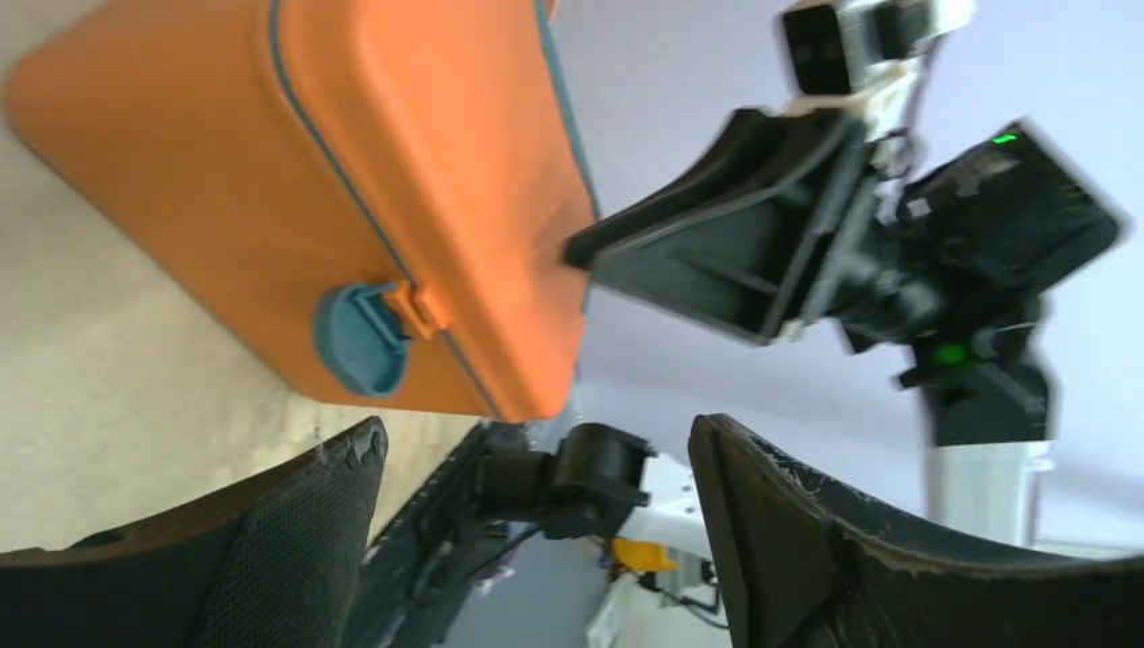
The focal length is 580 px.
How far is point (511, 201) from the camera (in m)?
0.241
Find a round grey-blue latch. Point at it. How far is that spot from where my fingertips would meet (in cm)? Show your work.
Where the fingertips would meet: at (550, 428), depth ≈ 14.8 cm
Round grey-blue latch: at (359, 338), depth ≈ 21.6 cm
Forward = object depth - fingertip depth = 21.6 - 14.8 = 6.8 cm
Right of the fingertips ≈ -7.5 cm
Down from the fingertips ≈ -2.2 cm
Straight-line distance = √(forward² + right² + down²) = √(6.8² + (-7.5)² + (-2.2)²) = 10.4 cm
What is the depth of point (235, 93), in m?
0.177
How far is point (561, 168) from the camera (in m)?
0.300
